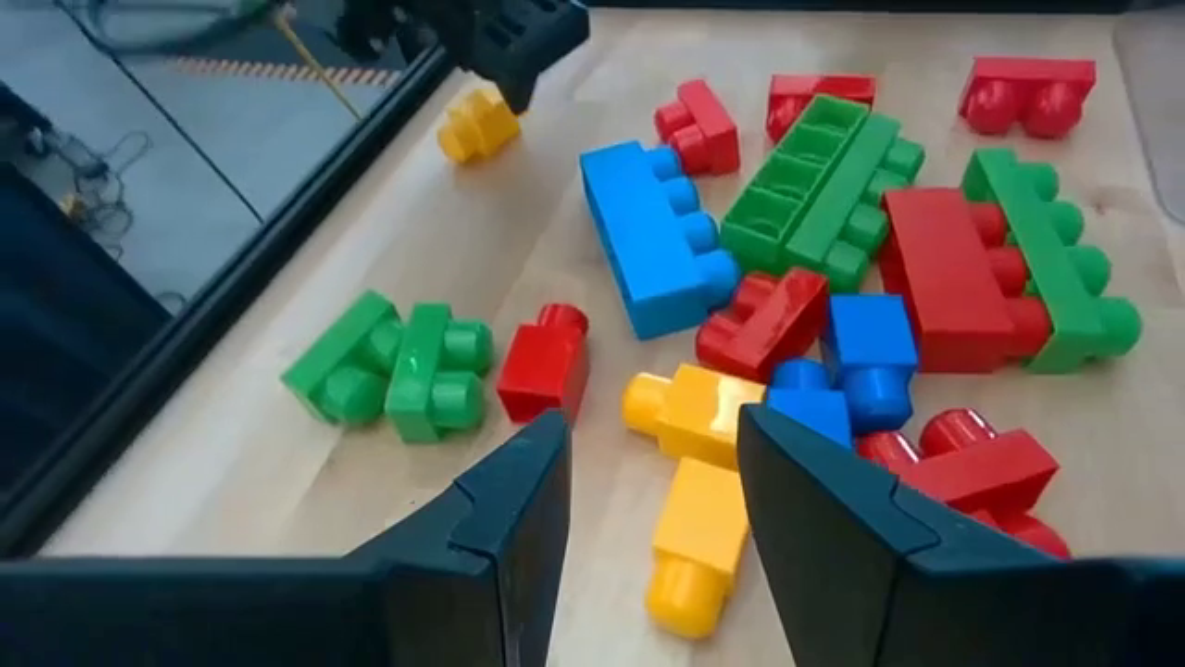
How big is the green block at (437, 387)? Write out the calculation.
Physical span ~ 6.7 cm
Opposite edges: (430, 439), (448, 307)
Span in pixels = sqrt((448 - 430)**2 + (439 - 307)**2) = 133 px
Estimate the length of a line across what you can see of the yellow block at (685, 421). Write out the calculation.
Physical span ~ 3.9 cm
Opposite edges: (676, 455), (701, 368)
Span in pixels = sqrt((701 - 676)**2 + (455 - 368)**2) = 91 px
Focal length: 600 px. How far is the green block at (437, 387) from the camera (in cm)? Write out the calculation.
Depth = focal length * physical span / span in pixels = 600 * 6.7 / 133 = 30.2 cm
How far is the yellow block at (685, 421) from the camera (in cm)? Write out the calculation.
Depth = focal length * physical span / span in pixels = 600 * 3.9 / 91 = 25.7 cm
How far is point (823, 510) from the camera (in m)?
0.07
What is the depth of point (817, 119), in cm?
35.5
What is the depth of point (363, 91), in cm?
237.8
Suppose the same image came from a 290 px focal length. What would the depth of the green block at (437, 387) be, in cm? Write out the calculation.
Depth = focal length * physical span / span in pixels = 290 * 6.7 / 133 = 14.6 cm
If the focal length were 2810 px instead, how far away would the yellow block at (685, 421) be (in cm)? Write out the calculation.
Depth = focal length * physical span / span in pixels = 2810 * 3.9 / 91 = 120.4 cm
